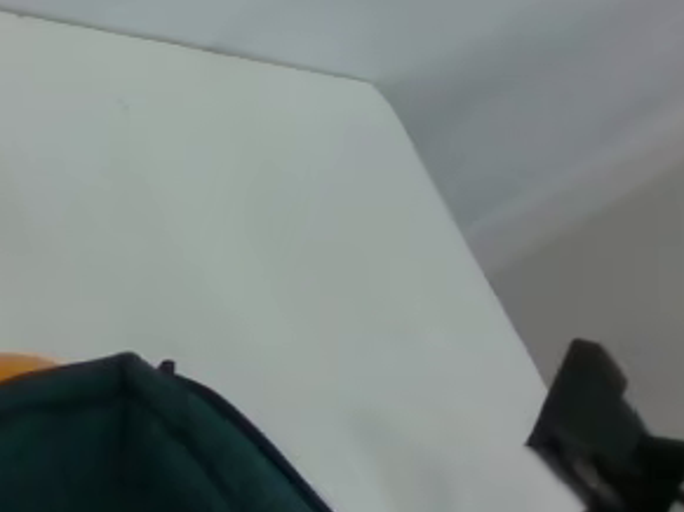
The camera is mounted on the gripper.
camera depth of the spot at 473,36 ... 94.7 cm
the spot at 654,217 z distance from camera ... 164.9 cm
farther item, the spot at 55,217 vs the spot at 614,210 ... the spot at 614,210
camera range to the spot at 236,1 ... 72.8 cm
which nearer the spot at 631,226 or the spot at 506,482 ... the spot at 506,482
